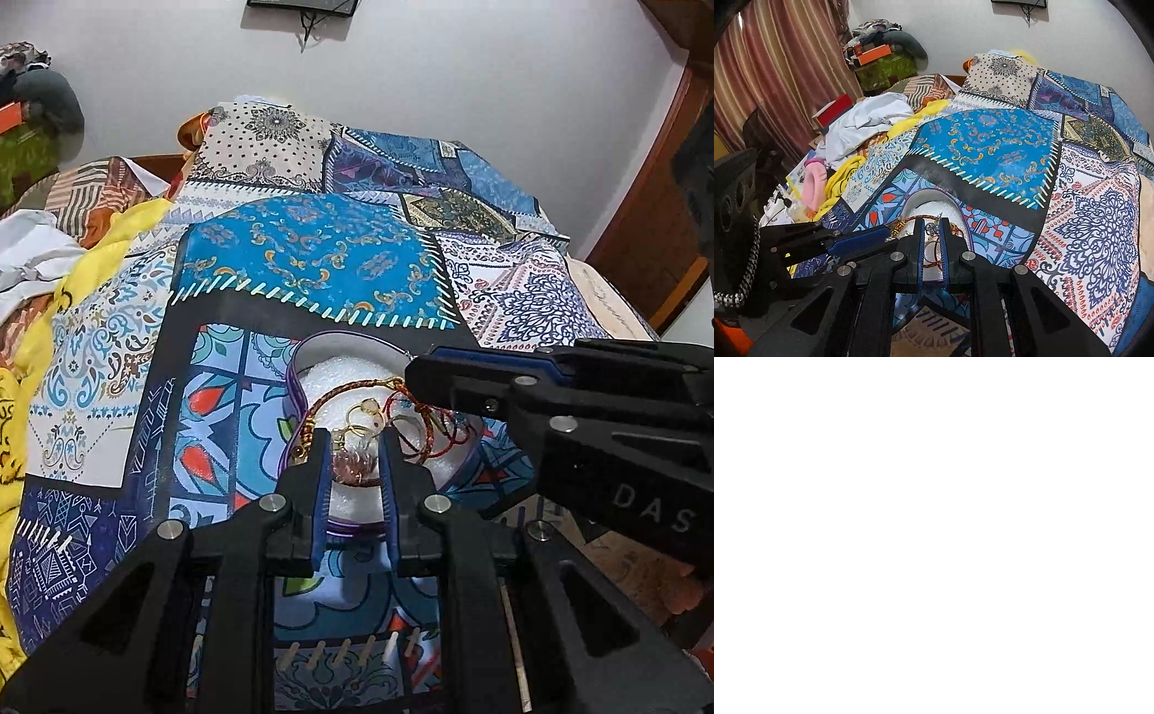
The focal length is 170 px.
- how far away is point (1019,164) from the red box at (835,109)
- 1.115 m
- Which is the more faraway one, the pink slipper at (814,184) or the crumpled white sheet at (868,121)?
- the crumpled white sheet
- whether the red box at (835,109) is farther from the viewer than the big patchwork bedspread at (989,153)
Return a boolean.
- true
- I need the actual distance from the crumpled white sheet at (868,121) to the big patchwork bedspread at (989,153), not the on-screen one.
- 0.564 m
- How far off is point (834,97) from whoever took this picture?
- 1.354 m
- please estimate depth for point (1019,164)
- 0.204 m
- What's the camera's distance to point (886,187)?
- 0.223 m
- What is the distance between the camera and point (861,85)?
- 1.432 m
